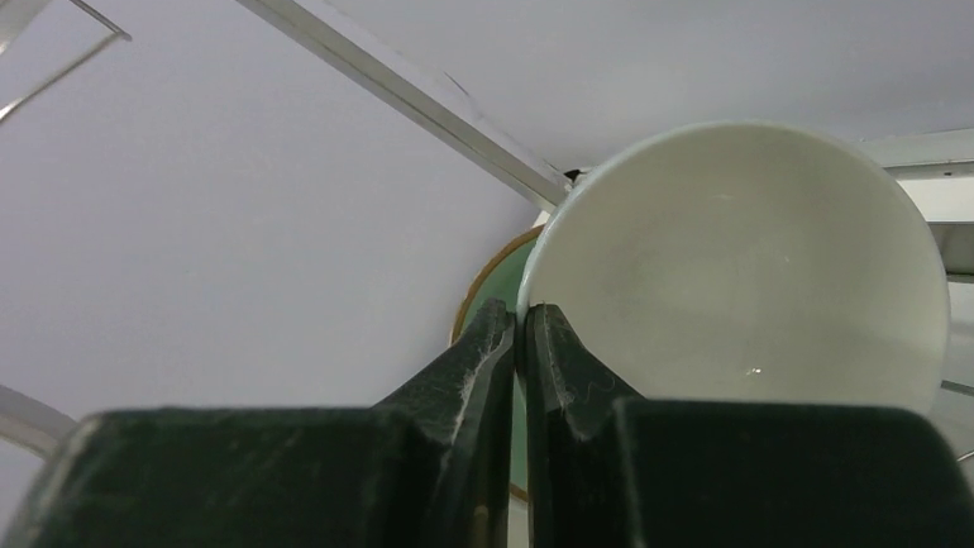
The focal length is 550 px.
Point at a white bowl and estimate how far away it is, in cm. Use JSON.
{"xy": [735, 263], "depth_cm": 15.8}
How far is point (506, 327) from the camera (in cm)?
12.3
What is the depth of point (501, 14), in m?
0.440
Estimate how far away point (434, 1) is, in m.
0.477
